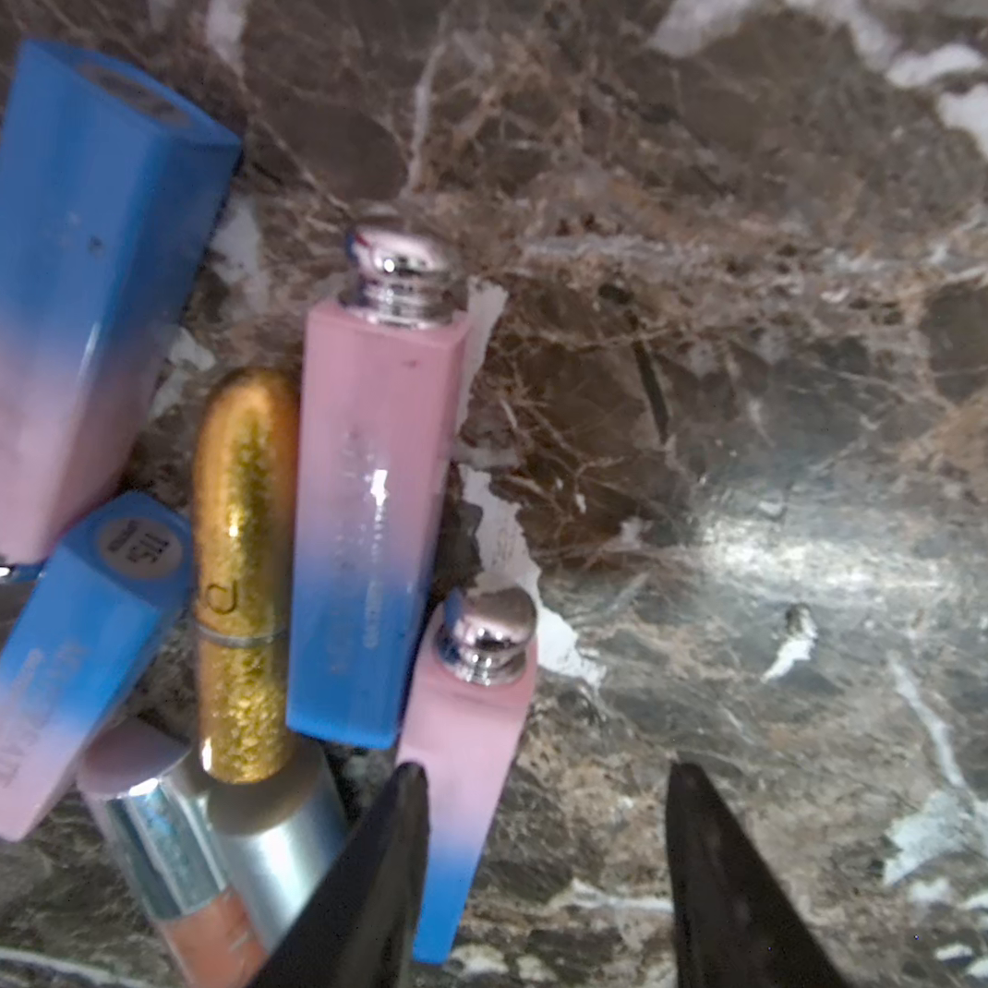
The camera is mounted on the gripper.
Give me the range from the camera to the marble. I need it in centimetres. A rough figure will do.
10
How distant is the marble at pixel column 933, row 454 from the gold lipstick at pixel column 245, row 462 (centimetres)? A rough figure will do.
11
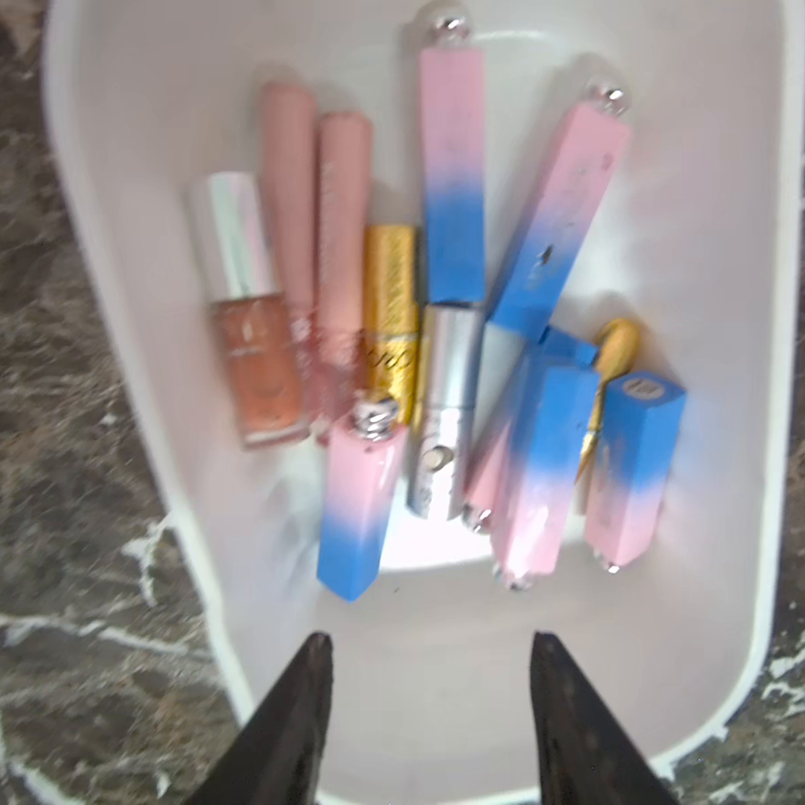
Give me the range from the camera to the lipstick at pixel column 591, row 138. I need it in centimetres. A rough figure will do.
14
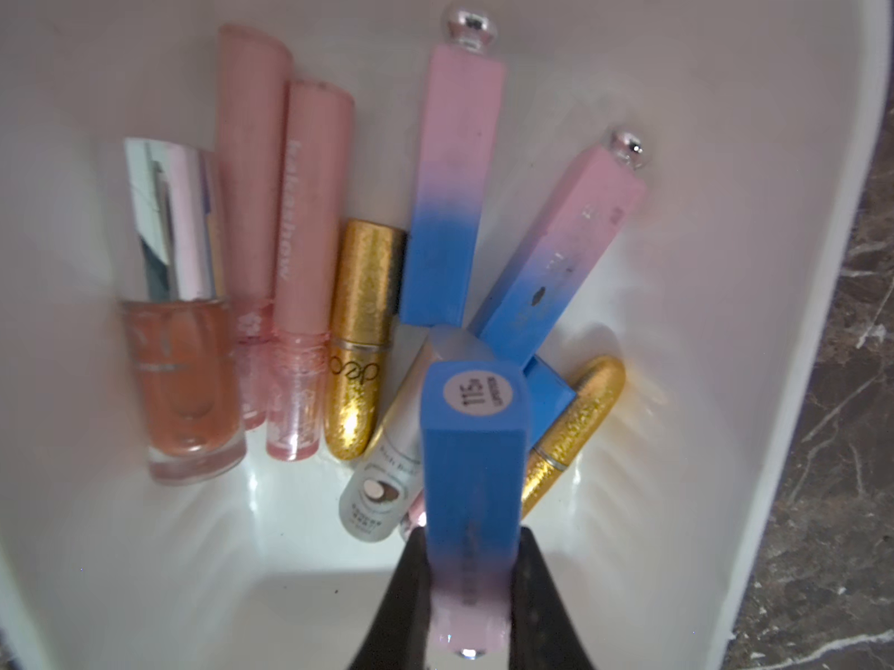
Give me the range from the camera to the lipstick at pixel column 321, row 105. I need it in centimetres. A rough figure will do.
10
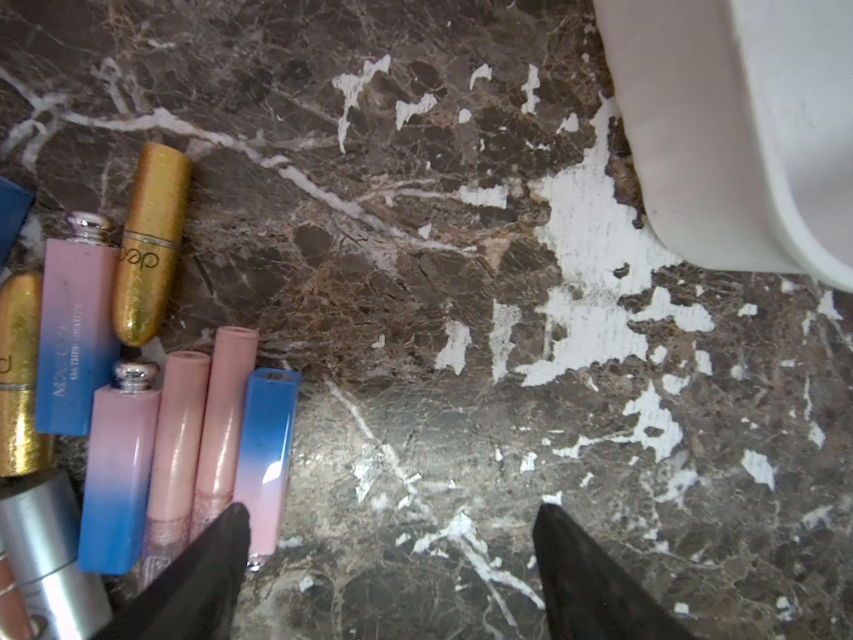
Give me the range from the camera to the marble. I need it in centimetres. A rough figure will do.
16
